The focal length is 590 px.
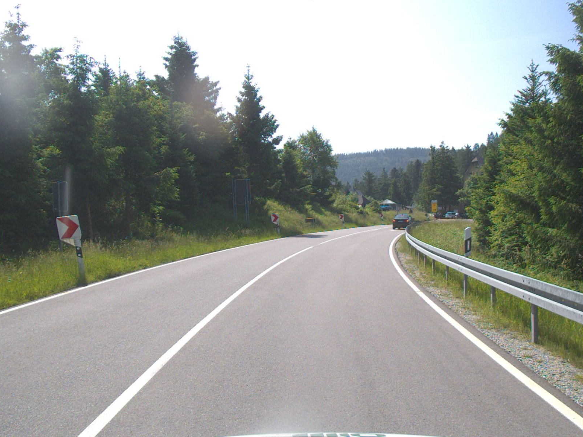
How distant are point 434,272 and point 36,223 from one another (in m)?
15.9

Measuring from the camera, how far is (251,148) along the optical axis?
155 ft

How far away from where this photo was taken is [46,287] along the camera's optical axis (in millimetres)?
12059

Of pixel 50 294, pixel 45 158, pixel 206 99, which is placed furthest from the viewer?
pixel 206 99

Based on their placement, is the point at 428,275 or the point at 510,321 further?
the point at 428,275

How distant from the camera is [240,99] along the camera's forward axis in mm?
47768

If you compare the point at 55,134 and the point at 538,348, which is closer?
the point at 538,348

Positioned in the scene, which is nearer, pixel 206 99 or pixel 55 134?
pixel 55 134

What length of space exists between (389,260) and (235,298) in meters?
10.3

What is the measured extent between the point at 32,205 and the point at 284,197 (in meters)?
38.5

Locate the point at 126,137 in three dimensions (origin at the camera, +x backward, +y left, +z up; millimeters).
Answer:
(-29724, 8283, 3875)

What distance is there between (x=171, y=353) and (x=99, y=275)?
330 inches

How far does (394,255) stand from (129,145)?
15159 mm

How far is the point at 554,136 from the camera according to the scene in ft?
66.5

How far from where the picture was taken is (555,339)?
7.33 meters

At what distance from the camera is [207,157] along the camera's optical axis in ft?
135

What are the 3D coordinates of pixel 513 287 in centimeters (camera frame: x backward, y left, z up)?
(-829, -316, -94)

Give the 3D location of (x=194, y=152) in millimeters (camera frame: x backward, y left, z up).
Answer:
(-40904, 6691, 4371)

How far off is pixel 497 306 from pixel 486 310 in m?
0.37

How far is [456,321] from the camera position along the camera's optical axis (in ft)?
28.7

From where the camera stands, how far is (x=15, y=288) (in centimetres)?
1151

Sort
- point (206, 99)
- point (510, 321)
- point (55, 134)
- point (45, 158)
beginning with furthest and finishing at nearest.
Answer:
point (206, 99) → point (45, 158) → point (55, 134) → point (510, 321)

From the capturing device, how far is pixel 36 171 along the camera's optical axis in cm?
2316
